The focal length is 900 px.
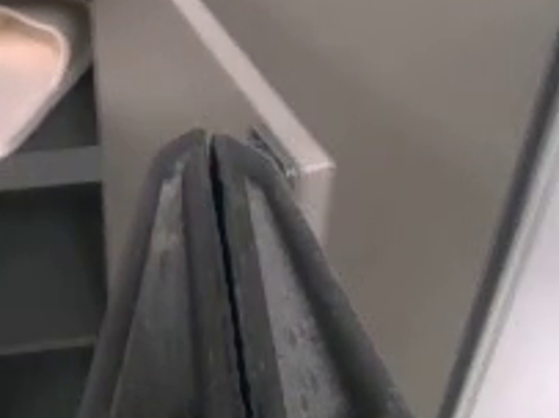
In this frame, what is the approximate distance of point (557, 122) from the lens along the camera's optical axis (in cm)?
55.1

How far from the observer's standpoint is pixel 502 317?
2.208ft

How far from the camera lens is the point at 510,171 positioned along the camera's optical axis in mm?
572

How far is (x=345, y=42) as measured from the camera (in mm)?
474

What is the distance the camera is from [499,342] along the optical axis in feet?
2.285

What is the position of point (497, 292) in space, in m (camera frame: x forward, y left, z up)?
(0.651, -0.146, -0.058)

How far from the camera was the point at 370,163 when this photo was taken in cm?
53.8

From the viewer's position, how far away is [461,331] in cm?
67.8

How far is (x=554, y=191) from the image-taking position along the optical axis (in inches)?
23.29

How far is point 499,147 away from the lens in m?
0.556
